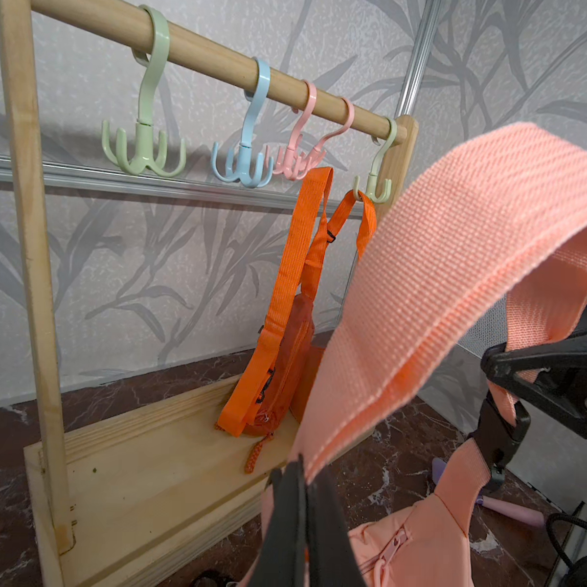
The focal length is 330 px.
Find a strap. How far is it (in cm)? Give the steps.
Position in the image: (314, 190)
Opposite edges: (231, 434), (325, 168)
Size in the image = √((325 − 231)² + (434 − 168)²) = 282 px
Actual size ≈ 43.2 cm
Depth = focal length × actual size ÷ size in the image = 330 × 43.2 ÷ 282 = 50.6 cm
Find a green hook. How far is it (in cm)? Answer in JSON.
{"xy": [145, 160], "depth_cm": 32.0}
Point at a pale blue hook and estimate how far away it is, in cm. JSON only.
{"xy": [259, 180], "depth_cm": 39.1}
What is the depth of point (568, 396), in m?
0.216
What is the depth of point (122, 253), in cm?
63.9
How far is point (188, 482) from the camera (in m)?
0.530
